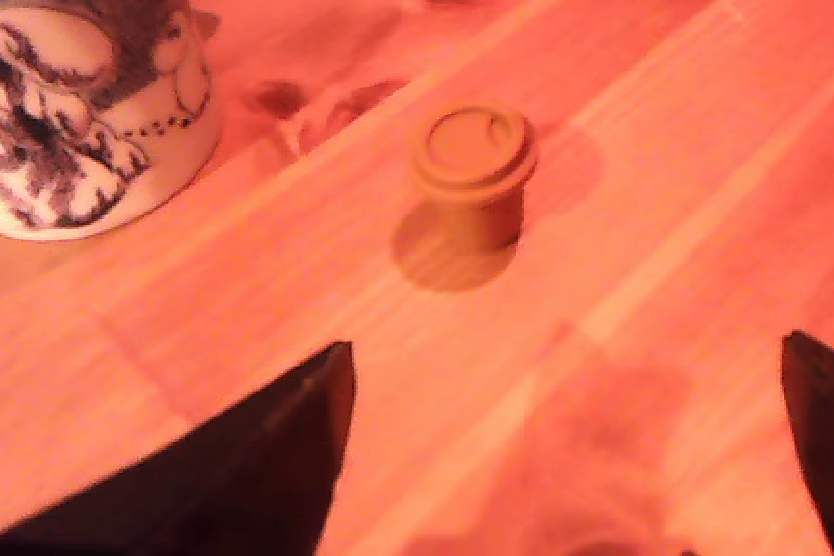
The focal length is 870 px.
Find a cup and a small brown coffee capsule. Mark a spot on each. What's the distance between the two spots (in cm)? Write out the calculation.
Cup: pixel (64, 110), depth ≈ 19.4 cm
Small brown coffee capsule: pixel (474, 152), depth ≈ 19.4 cm
Offset across the image ≈ 9.2 cm
Depth offset = 19.4 - 19.4 = 0.0 cm
Total distance = √(offset across the image² + depth offset²) = √(9.2² + 0.0²) = 9.2 cm
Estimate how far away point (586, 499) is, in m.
0.17
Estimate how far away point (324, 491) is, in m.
0.12
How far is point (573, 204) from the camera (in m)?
0.22
